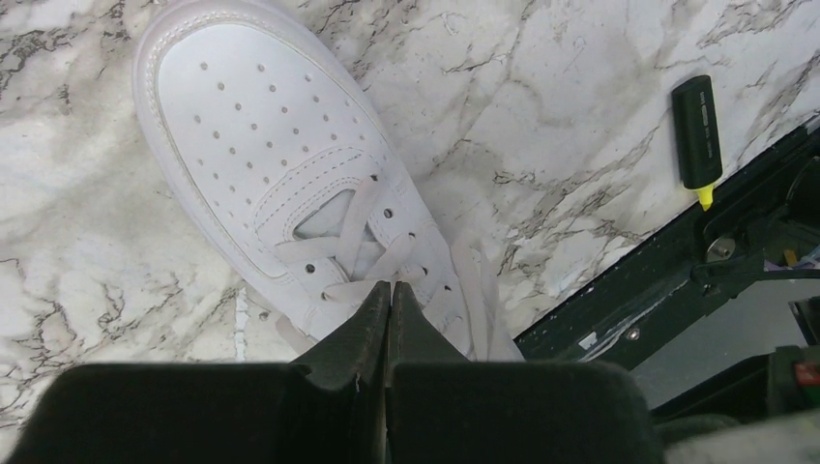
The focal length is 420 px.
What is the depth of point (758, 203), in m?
0.329
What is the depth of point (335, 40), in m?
0.194
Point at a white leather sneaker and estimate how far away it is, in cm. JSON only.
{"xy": [294, 188], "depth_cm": 15.3}
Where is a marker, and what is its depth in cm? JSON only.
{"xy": [692, 99], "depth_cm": 26.1}
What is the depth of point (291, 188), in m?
0.153
